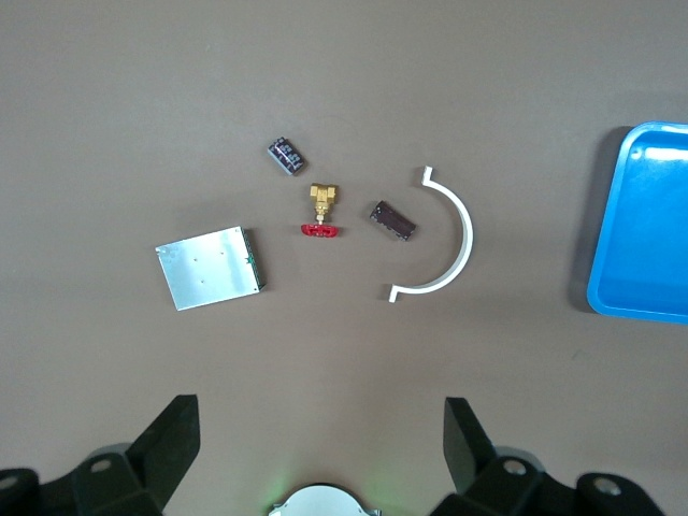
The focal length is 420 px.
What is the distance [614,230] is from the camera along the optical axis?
588mm

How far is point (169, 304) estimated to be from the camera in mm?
649

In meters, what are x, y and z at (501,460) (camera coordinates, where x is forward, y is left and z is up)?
(0.110, -0.041, -0.052)

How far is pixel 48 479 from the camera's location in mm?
730

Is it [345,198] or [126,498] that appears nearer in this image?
[126,498]

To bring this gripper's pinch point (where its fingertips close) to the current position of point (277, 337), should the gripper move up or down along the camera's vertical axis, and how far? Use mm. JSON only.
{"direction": "down", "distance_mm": 54}

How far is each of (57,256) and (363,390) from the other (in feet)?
1.713

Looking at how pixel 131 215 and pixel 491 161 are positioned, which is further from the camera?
pixel 131 215

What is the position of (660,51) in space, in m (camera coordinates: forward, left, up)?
(0.539, -0.408, 0.275)

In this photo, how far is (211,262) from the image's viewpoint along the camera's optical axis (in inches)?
23.33

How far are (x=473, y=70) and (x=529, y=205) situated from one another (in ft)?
0.660

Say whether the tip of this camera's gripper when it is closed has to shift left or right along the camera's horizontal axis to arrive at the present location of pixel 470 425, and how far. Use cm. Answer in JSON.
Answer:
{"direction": "right", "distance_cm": 4.8}

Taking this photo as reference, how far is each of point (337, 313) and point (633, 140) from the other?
1.525ft

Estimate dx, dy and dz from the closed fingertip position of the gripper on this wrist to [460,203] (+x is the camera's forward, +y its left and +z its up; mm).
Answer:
(404, -165, 143)

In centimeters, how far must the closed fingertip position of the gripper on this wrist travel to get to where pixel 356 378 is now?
51.0

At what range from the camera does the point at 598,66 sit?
0.546 meters

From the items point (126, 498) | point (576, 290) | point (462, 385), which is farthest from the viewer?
point (462, 385)

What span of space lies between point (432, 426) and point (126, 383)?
1.662 feet

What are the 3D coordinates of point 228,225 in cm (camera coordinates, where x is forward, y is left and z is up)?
(61.8, 17.7, 5.5)

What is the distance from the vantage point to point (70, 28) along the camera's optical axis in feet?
1.870

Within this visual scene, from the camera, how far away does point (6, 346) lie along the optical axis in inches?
26.69

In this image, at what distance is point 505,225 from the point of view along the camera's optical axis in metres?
0.597

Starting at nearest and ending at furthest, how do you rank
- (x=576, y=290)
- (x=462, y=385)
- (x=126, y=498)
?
(x=126, y=498) < (x=576, y=290) < (x=462, y=385)

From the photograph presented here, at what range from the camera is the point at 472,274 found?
2.015 ft

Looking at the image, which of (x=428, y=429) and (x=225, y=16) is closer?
(x=225, y=16)

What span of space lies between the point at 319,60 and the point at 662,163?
1.605ft

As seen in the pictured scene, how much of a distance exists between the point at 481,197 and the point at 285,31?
1.152ft
